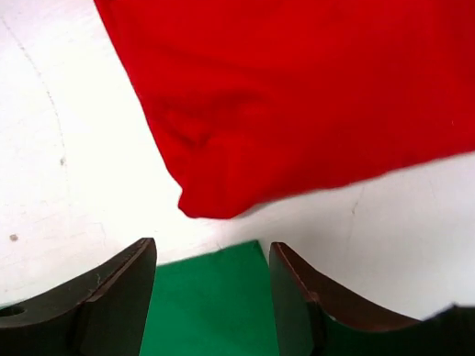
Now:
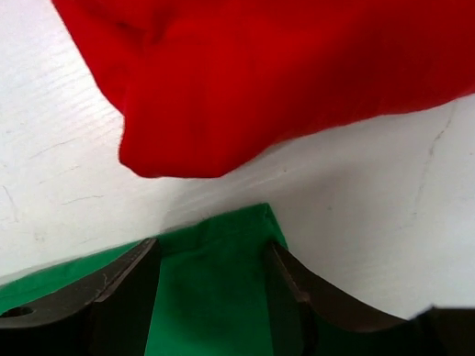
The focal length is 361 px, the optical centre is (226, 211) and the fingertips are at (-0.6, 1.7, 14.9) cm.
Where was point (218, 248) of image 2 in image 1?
[227, 268]
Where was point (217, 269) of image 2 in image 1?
[226, 282]
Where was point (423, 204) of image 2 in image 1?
[351, 243]
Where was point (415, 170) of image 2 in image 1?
[345, 222]
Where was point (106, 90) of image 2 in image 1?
[172, 171]
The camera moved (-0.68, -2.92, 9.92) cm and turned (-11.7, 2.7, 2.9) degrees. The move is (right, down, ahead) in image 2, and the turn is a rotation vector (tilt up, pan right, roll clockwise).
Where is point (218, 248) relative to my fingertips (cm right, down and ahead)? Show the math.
In image 1: (227, 268)
Lens distortion: small
Without the rotation = (227, 268) rotated by (11.7, -2.7, -2.9) degrees = (211, 194)
Parallax in y = 194 - 248 = -54 px
Pixels from centre = 194 - 211 = -17 px
Depth = (focal length * move down - pixels from centre * move ahead) / parallax = (361 * (-2.92) - (-17) * 9.92) / (-54) = (-1054.12 - (-168.64)) / (-54) = -885.48 / (-54) = 16.4 cm
Right of the camera = (x - centre x) * depth / focal length = (218 - 226) * 16.4 / 361 = -0.4 cm
Down from the camera = (y - centre y) * depth / focal length = (248 - 211) * 16.4 / 361 = 1.7 cm
Offset = (right, down, depth) - fingertips = (-0.4, 1.7, 16.4) - (-0.6, 1.7, 14.9) = (0.2, 0.0, 1.5) cm
Is that point where the fingertips would close? maybe
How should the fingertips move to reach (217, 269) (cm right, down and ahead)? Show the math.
In image 1: (226, 282)
Lens distortion: small
Without the rotation = (226, 282) rotated by (11.7, -2.7, -2.9) degrees = (211, 208)
Parallax in y = 208 - 269 = -61 px
Pixels from centre = 208 - 211 = -3 px
Depth = (focal length * move down - pixels from centre * move ahead) / parallax = (361 * (-2.92) - (-3) * 9.92) / (-61) = (-1054.12 - (-29.76)) / (-61) = -1024.36 / (-61) = 16.8 cm
Right of the camera = (x - centre x) * depth / focal length = (217 - 226) * 16.8 / 361 = -0.4 cm
Down from the camera = (y - centre y) * depth / focal length = (269 - 211) * 16.8 / 361 = 2.7 cm
Offset = (right, down, depth) - fingertips = (-0.4, 2.7, 16.8) - (-0.6, 1.7, 14.9) = (0.2, 1.0, 1.9) cm
Is that point where the fingertips would close? no
